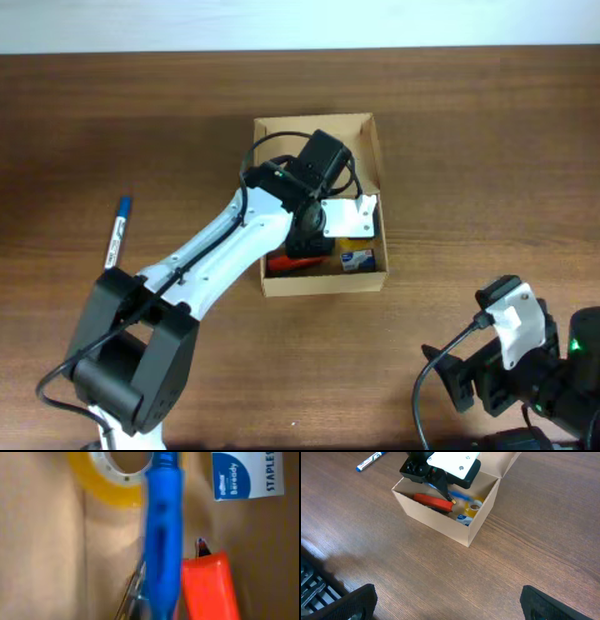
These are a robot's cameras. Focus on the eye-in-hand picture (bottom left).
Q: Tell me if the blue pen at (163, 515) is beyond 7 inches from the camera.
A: nope
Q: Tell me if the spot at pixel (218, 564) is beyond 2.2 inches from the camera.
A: yep
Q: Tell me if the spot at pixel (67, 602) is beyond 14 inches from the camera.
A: nope
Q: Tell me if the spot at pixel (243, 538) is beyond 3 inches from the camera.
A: yep
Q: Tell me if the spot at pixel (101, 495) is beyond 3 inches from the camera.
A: yep
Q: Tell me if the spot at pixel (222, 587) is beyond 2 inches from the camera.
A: yep
